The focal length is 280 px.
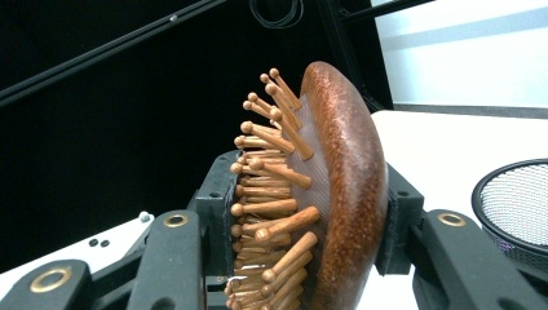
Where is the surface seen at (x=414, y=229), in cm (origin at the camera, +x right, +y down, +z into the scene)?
(3.8, 2.0, 7.6)

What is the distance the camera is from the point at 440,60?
1.380 meters

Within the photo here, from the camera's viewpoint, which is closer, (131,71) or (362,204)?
(362,204)

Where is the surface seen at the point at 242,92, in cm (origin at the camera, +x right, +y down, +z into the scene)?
(-15.0, -30.5, 137.0)

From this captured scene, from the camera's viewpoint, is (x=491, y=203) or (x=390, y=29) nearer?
(x=491, y=203)

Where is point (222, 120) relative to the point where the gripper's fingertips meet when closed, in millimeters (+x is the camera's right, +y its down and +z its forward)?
(-248, -169, 1230)

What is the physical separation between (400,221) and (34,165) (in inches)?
50.48

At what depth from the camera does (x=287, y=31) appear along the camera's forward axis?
4.630ft

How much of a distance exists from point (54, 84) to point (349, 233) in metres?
1.210

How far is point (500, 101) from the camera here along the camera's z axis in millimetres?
1294

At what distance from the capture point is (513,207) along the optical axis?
0.218 m

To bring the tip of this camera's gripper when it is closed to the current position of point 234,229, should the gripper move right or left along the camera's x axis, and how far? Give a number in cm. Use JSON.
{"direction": "left", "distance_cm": 2.0}

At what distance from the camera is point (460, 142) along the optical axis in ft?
1.340

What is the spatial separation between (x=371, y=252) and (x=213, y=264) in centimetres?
4.4

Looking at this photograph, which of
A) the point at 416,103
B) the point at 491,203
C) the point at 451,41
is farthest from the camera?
the point at 416,103

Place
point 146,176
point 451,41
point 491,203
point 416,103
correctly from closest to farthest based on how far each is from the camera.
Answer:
point 491,203 → point 146,176 → point 451,41 → point 416,103

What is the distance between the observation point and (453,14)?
1228 millimetres

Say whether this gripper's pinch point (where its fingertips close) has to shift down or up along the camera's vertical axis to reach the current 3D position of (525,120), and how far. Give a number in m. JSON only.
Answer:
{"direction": "up", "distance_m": 0.057}

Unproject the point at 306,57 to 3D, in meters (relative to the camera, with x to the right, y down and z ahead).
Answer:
(0.179, -0.516, 1.484)

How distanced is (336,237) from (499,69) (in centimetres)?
155.6

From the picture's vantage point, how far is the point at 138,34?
3.394 ft

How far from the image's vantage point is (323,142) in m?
0.077

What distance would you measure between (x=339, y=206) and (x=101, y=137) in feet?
3.992

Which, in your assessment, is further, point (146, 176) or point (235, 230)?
point (146, 176)

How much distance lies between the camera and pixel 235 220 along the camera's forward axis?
0.278ft

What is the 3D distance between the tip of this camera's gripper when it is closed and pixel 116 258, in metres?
0.110

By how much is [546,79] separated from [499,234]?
4.581 feet
